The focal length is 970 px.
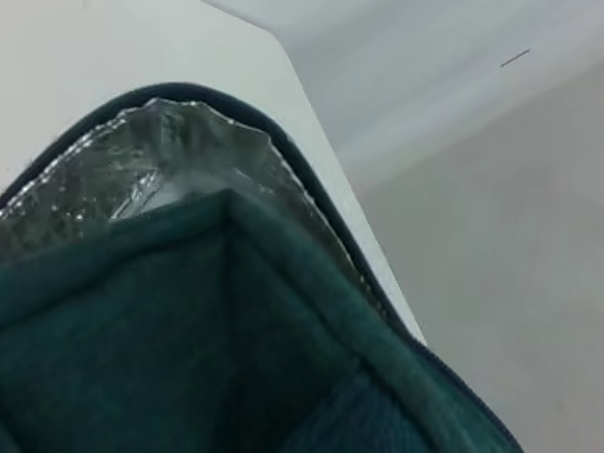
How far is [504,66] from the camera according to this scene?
128.4 centimetres

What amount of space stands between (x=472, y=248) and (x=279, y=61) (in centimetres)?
81.0

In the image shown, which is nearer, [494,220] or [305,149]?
[305,149]

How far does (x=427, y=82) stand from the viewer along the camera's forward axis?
1197 millimetres

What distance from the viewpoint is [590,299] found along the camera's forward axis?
1550 millimetres

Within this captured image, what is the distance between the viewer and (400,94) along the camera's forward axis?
1.203m

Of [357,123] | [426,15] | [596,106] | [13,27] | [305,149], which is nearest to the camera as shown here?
[13,27]

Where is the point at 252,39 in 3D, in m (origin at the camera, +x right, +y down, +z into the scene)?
(-0.041, -0.155, 0.815)

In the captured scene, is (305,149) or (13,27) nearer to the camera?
(13,27)

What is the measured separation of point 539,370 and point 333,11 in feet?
2.951

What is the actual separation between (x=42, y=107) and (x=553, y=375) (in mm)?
1253

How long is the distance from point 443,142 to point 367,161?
16.1 centimetres

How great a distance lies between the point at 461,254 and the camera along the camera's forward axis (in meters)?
1.594

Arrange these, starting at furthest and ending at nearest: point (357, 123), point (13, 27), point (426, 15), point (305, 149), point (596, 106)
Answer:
point (596, 106)
point (357, 123)
point (426, 15)
point (305, 149)
point (13, 27)

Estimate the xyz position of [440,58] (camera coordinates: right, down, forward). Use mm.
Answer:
(157, -191, 1128)

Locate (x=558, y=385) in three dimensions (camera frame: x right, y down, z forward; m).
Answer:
(0.409, 0.255, 1.572)

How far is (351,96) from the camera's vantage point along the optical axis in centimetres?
112.6

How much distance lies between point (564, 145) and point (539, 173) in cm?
5.5

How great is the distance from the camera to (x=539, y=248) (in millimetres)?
1563

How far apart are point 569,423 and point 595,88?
1.729 ft

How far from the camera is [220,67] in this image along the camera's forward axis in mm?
723

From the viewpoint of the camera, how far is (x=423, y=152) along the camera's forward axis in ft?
5.088
